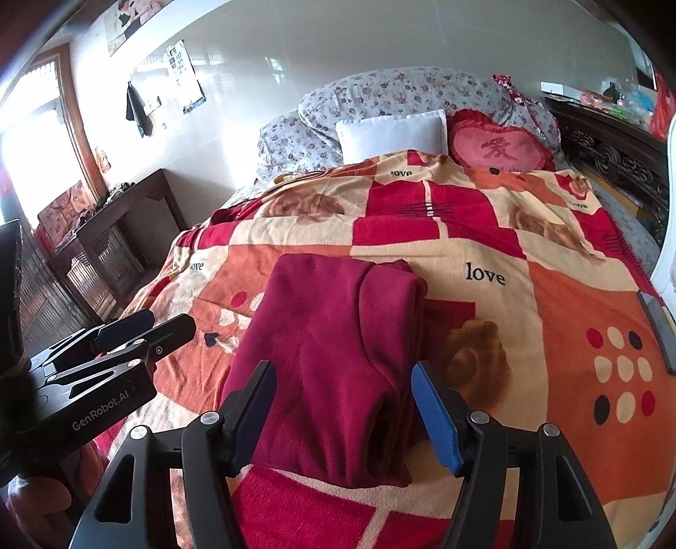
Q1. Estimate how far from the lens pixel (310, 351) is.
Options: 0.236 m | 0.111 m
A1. 0.236 m

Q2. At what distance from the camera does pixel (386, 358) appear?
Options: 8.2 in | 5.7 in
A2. 8.2 in

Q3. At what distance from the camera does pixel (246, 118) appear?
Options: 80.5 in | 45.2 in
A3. 45.2 in

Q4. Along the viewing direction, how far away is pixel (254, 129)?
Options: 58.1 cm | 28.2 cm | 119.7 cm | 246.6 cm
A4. 119.7 cm

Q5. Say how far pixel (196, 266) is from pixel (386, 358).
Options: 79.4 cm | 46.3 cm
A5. 46.3 cm

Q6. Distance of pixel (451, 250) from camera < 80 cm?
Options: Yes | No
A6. Yes

